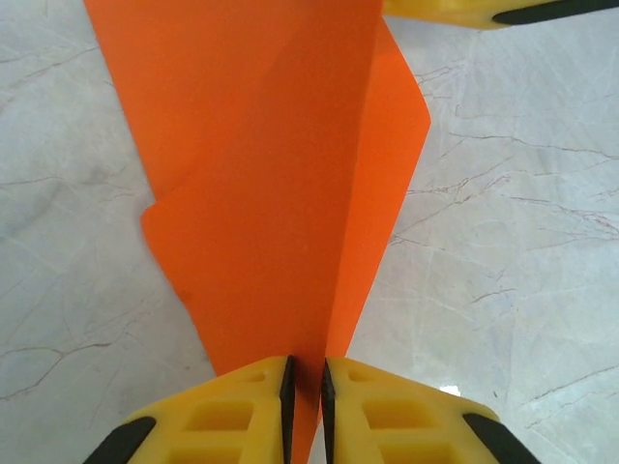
| the spot at pixel (404, 276) or the spot at pixel (258, 386) nearer camera | The spot at pixel (258, 386) |
| the spot at pixel (121, 144) to the paper plane at (280, 174) dist | 4.9 cm |
| the paper plane at (280, 174) camera depth | 11.8 cm |
| the spot at pixel (430, 281) distance from lens | 12.9 cm |
| viewer distance to the spot at pixel (477, 333) | 12.9 cm |
